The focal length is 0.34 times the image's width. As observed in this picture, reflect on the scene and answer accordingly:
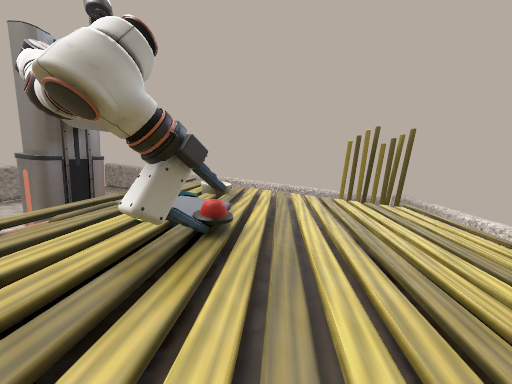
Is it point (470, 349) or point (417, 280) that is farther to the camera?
point (417, 280)

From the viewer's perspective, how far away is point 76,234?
0.268 metres

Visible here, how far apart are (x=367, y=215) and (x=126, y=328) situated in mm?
645

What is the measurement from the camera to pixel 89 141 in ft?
2.457

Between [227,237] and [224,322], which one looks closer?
[224,322]

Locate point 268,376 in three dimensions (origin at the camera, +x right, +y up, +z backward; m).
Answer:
(0.008, -0.118, -0.121)

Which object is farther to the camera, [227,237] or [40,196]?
[40,196]

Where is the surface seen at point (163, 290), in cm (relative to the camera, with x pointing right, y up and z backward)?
(-8.9, -9.5, -18.2)

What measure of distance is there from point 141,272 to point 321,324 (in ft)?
0.648

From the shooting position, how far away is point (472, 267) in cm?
30.1

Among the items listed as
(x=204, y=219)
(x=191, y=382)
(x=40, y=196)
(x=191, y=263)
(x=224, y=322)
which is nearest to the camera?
(x=191, y=382)

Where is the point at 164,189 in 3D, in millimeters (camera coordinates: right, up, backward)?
(-114, 3, -236)

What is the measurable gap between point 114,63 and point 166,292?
8.75 inches

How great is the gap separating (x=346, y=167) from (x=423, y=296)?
2.232 metres

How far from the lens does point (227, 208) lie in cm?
44.3

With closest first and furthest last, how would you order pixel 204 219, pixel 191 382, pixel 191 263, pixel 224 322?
pixel 191 382, pixel 224 322, pixel 191 263, pixel 204 219

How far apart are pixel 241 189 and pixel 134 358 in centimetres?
64.0

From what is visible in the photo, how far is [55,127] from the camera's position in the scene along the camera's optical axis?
0.639 m

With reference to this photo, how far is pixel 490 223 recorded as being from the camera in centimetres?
171.3

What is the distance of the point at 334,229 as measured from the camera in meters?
0.407

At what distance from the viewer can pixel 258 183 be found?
135.32 inches

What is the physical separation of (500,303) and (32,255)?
21.22 inches

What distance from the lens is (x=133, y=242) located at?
0.268 metres
